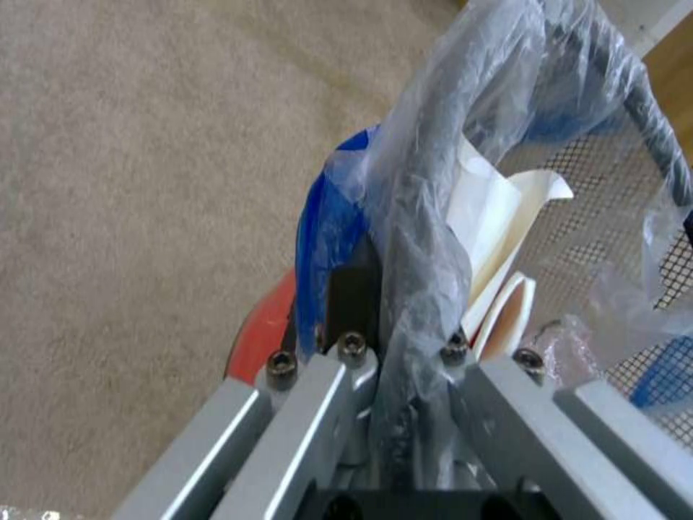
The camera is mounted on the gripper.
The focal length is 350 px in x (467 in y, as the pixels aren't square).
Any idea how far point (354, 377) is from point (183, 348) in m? ~0.388 m
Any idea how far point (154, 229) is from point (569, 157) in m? ~0.456 m
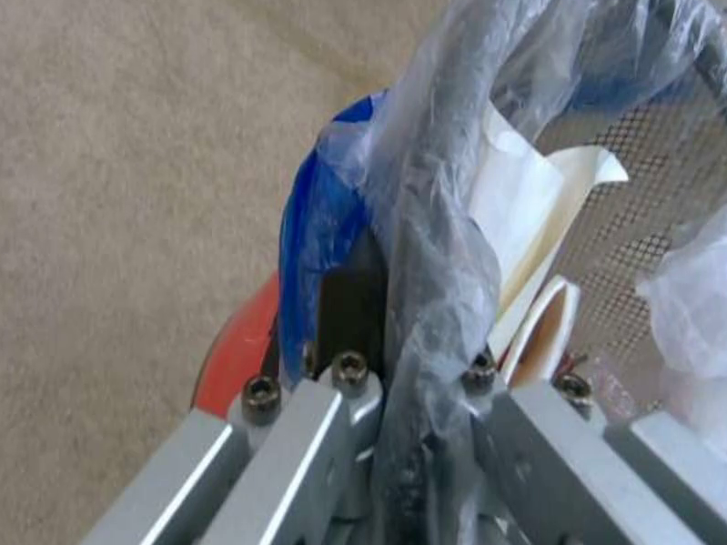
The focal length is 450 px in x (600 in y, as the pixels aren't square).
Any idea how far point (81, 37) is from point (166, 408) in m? ~0.360 m
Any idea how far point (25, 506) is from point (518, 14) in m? ~0.435 m
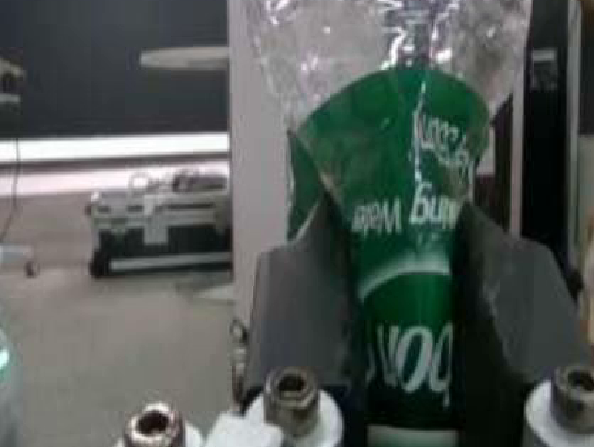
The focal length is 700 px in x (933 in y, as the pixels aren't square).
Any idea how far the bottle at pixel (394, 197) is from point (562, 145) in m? ~2.449 m
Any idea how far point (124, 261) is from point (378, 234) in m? ~3.197 m
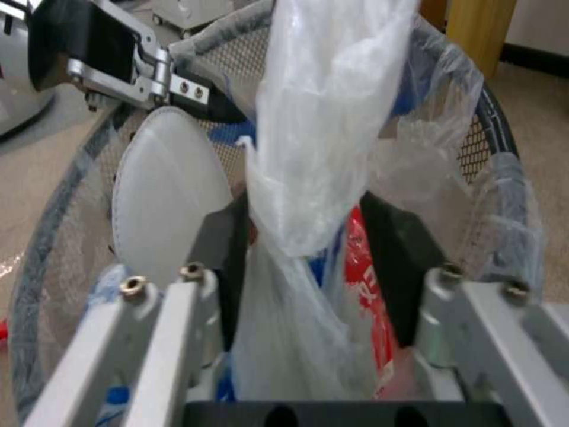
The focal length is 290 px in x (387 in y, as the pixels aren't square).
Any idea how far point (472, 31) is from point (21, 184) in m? ~1.420 m
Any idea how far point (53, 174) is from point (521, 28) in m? ~1.643 m
